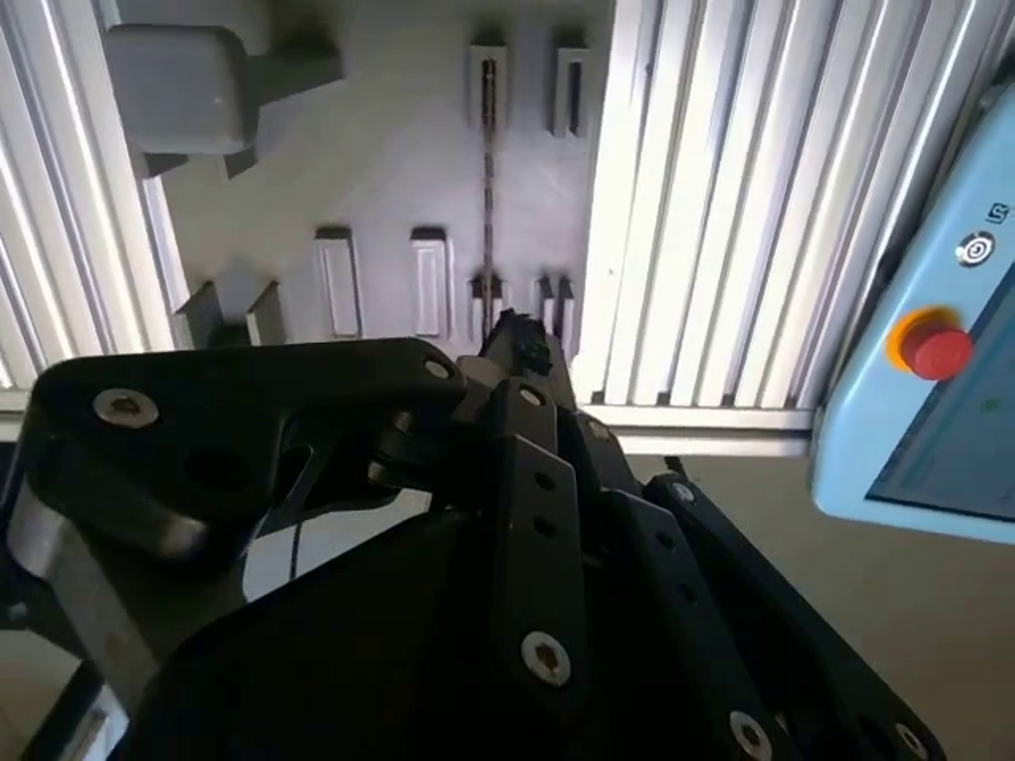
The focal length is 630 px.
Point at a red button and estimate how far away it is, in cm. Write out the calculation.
Position in the image: (936, 349)
Opposite edges: (913, 326), (959, 372)
Apparent span = sqrt((959 - 913)^2 + (372 - 326)^2) = 65 px
True span ≈ 3.2 cm
Depth = focal length * true span / apparent span = 630 * 3.2 / 65 = 31.0 cm
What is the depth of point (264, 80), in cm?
18.6
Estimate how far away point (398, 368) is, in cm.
10.4
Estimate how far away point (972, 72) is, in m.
0.289
